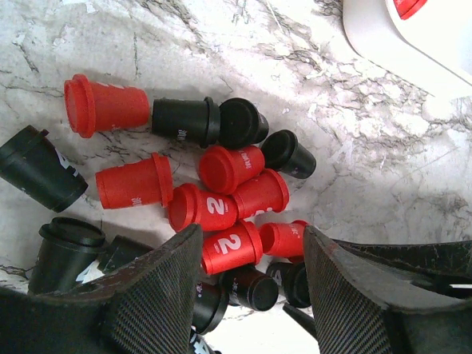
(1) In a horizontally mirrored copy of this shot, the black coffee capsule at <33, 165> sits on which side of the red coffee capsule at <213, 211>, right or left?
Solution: right
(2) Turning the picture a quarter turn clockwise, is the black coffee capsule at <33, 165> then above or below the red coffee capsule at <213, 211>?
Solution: above
